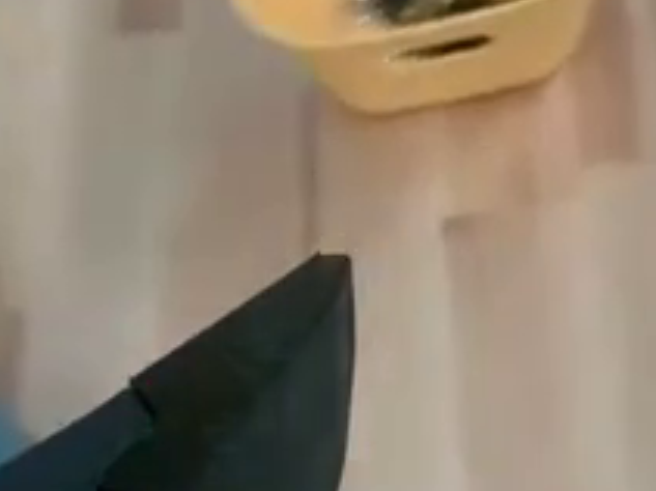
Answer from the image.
Input: Work out whether the point at (88,445) or the point at (474,203) is the more distant one.
Output: the point at (474,203)
Input: Does the point at (188,41) appear closer to the camera than the point at (374,318) in this picture? (yes/no)
Output: no
Input: Can you measure the point at (374,318) to the point at (188,41) (millimeters)? No need to be exact.
Output: 124 millimetres
Input: camera to the point at (464,212) distance pls
In millimeters, please. No need to be exact.
Output: 305 millimetres
Input: Say the depth of the point at (141,281). In millimeters, please. No need to be exact.
Output: 327 millimetres
Input: Estimate the camera's range to the point at (592,228). In millimeters, please. No need to be exact.
Output: 292 millimetres
